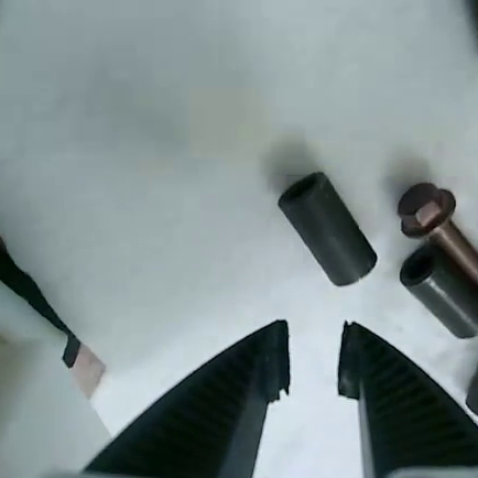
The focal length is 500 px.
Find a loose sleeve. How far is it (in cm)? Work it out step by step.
Position in the image: (328, 228)
Opposite edges: (295, 181), (362, 277)
Size in pixels = √((362 − 295)² + (277 − 181)²) = 117 px
Real size ≈ 4.0 cm
Distance from the camera = focal length × real size / size in pixels = 500 × 4.0 / 117 = 17.1 cm
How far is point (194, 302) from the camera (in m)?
0.174
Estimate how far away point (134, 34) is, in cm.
14.3
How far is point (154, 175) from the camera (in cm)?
15.7
